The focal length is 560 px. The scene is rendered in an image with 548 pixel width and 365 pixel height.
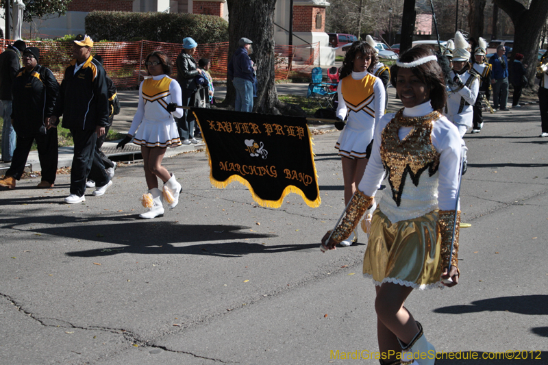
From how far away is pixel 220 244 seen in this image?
19.8ft

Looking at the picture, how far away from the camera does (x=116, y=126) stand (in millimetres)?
13117

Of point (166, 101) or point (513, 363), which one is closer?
point (513, 363)

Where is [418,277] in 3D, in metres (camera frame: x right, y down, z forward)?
(0.74, 0.49, 2.87)

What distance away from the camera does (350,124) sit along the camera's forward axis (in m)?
5.93

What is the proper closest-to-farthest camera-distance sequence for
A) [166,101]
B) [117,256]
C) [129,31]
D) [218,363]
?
[218,363] < [117,256] < [166,101] < [129,31]

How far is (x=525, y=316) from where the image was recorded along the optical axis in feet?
14.3

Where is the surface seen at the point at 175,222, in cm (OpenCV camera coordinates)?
(-121, 49, 686)

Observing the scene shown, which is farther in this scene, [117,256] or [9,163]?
[9,163]

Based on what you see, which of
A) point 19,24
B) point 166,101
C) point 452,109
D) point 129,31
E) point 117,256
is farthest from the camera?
point 129,31

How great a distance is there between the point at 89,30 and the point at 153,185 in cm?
2361

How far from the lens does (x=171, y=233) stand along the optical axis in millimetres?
6418

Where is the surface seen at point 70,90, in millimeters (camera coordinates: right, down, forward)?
(-2704, -1231, 7445)

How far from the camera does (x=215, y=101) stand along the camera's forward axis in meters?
16.2

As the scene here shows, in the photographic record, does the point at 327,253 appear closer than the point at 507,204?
Yes

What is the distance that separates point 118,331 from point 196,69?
895 centimetres

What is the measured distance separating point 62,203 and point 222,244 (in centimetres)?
277

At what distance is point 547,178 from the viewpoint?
9.48 metres

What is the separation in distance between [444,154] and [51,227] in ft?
16.5

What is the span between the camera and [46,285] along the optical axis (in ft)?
15.9

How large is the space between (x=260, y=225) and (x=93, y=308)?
2.73 metres

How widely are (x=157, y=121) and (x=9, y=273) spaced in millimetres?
2562

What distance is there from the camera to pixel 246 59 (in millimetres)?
12664
